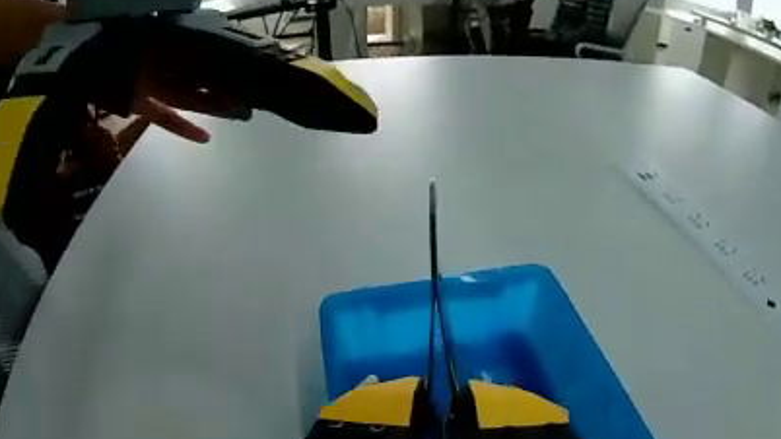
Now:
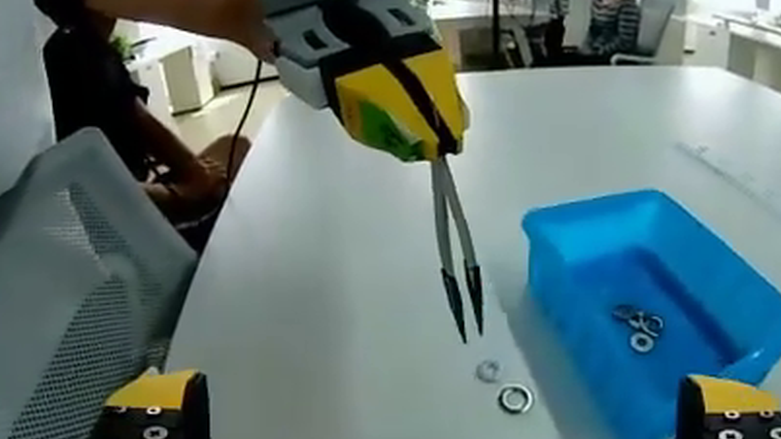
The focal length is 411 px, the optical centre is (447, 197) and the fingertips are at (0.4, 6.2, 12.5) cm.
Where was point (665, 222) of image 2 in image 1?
[546, 310]
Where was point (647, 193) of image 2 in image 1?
[527, 270]
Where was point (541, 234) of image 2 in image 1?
[337, 327]
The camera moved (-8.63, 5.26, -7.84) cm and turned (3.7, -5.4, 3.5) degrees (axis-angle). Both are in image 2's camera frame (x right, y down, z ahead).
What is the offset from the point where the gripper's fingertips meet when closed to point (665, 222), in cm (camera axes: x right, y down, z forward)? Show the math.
Match in image 1: (546, 310)
Lens distortion: significant, but it mostly cancels in the depth
Corrected for the turn = (546, 310) rotated by (-3.7, 5.4, -3.5) degrees = (599, 335)
Parallax in y = 335 - 222 = 113 px
Pixels from centre = 335 - 197 = 138 px
Depth = (focal length * move down - pixels from centre * move ahead) / parallax = (411 * 5.26 - 138 * (-7.84)) / 113 = (2161.86 - (-1081.92)) / 113 = 3243.78 / 113 = 28.7 cm
Right of the camera ≈ 16.9 cm
Down from the camera ≈ 2.0 cm
From the fingertips = (right, down, depth) - fingertips = (16.9, 2.0, 28.7) - (0.4, 6.2, 12.5) = (16.5, -4.2, 16.2) cm
If I closed now, would that point be between the fingertips? no
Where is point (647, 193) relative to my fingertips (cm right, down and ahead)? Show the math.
Match in image 1: (527, 270)
Lens distortion: significant, but it mostly cancels in the depth
Corrected for the turn = (527, 270) rotated by (-3.7, 5.4, -3.5) degrees = (575, 293)
Parallax in y = 293 - 193 = 100 px
Pixels from centre = 293 - 197 = 96 px
Depth = (focal length * move down - pixels from centre * move ahead) / parallax = (411 * 5.26 - 96 * (-7.84)) / 100 = (2161.86 - (-752.64)) / 100 = 2914.5 / 100 = 29.1 cm
Right of the camera ≈ 15.5 cm
Down from the camera ≈ -0.3 cm
From the fingertips = (right, down, depth) - fingertips = (15.5, -0.3, 29.1) - (0.4, 6.2, 12.5) = (15.1, -6.5, 16.6) cm
If I closed now, would that point be between the fingertips? no
